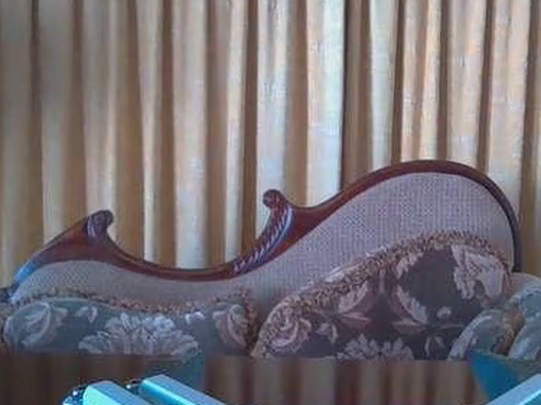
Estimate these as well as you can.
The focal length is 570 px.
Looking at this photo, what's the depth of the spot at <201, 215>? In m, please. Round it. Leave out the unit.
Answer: 2.4
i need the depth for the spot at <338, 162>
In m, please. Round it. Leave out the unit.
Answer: 2.3
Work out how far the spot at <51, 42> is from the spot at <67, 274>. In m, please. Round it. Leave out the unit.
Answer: 1.1
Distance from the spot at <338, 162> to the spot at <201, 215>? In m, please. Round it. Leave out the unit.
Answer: 0.6
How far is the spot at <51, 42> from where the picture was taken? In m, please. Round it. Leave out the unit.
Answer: 2.4
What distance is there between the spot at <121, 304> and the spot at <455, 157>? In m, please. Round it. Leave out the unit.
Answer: 1.5
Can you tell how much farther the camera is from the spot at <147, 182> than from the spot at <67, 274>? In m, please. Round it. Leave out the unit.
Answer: 0.6
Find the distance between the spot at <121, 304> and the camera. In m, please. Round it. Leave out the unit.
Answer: 1.7
